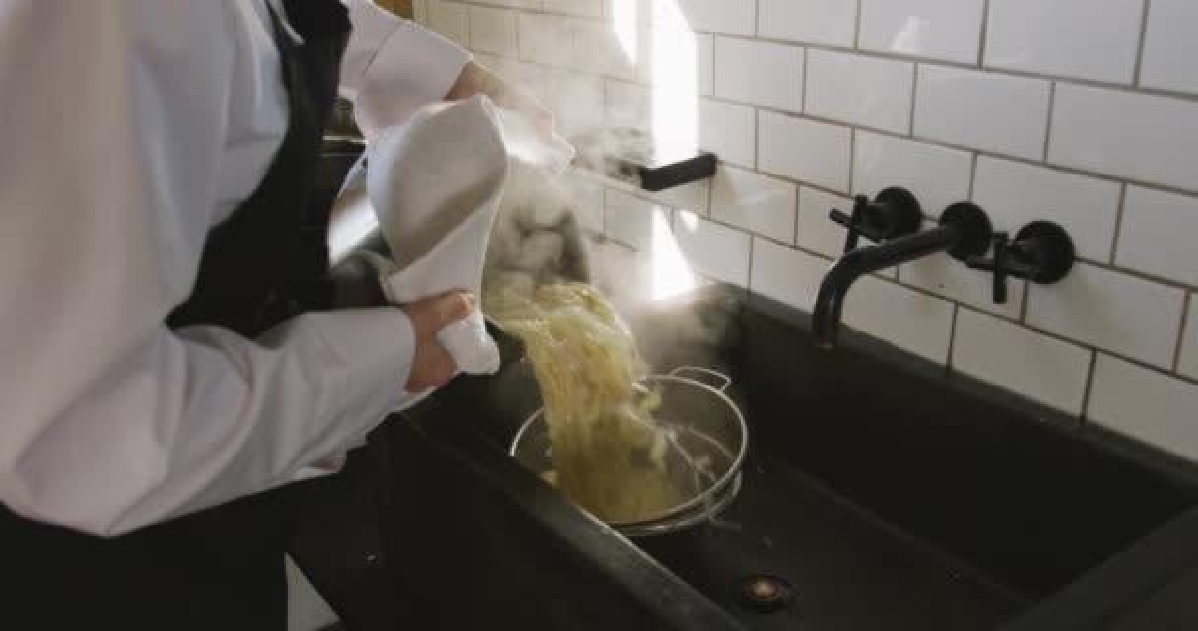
the white cloth near [452, 206] range from camera:
5.1 feet
the faucet spout near [891, 253] depth from viewpoint:
5.4 feet
